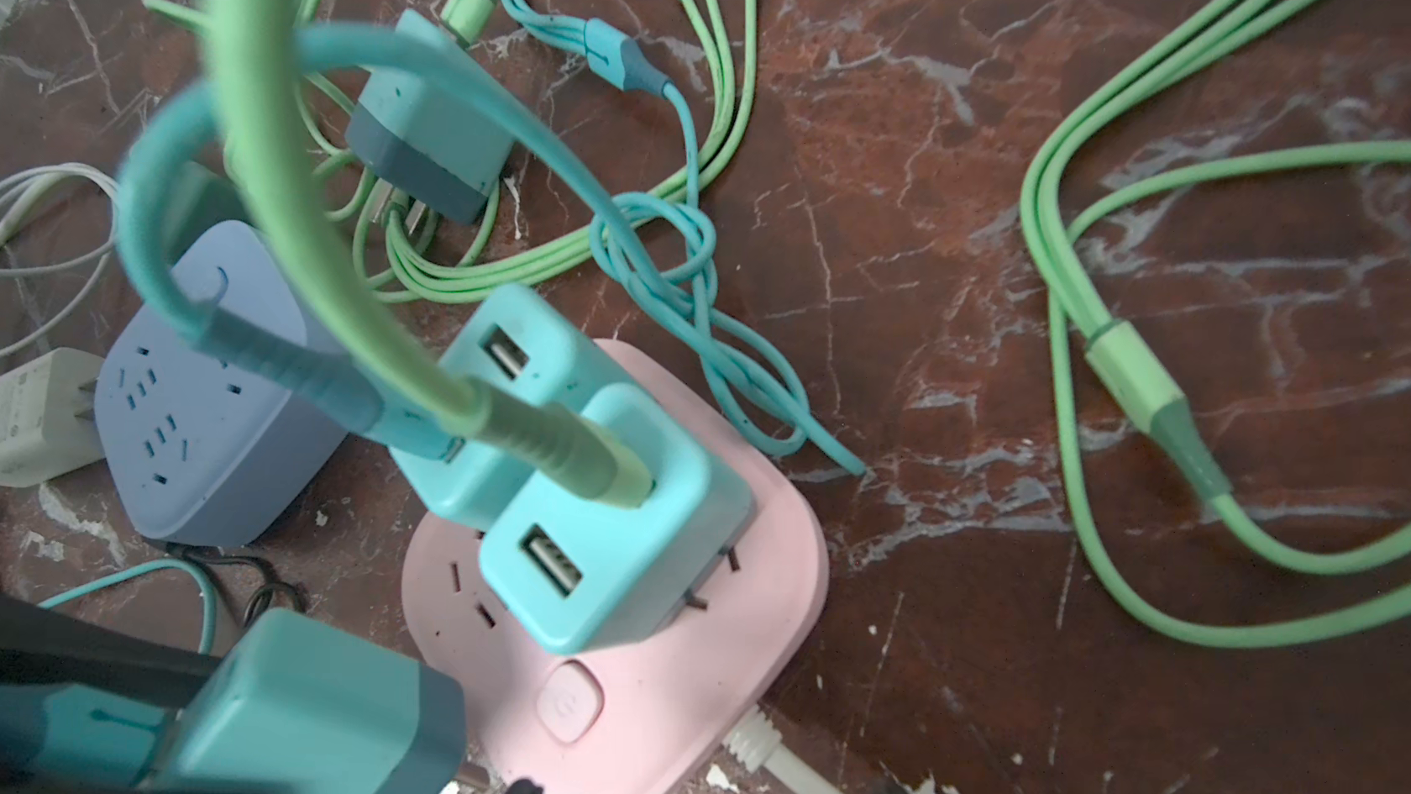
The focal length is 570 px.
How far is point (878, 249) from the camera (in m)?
0.165
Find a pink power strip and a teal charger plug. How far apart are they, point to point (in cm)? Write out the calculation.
Pink power strip: pixel (603, 724), depth ≈ 13.3 cm
Teal charger plug: pixel (592, 570), depth ≈ 9.1 cm
Difference across the image ≈ 4.0 cm
Depth difference = 13.3 - 9.1 = 4.2 cm
Distance = √(difference across the image² + depth difference²) = √(4.0² + 4.2²) = 5.8 cm
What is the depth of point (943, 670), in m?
0.140
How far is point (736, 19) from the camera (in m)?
0.197
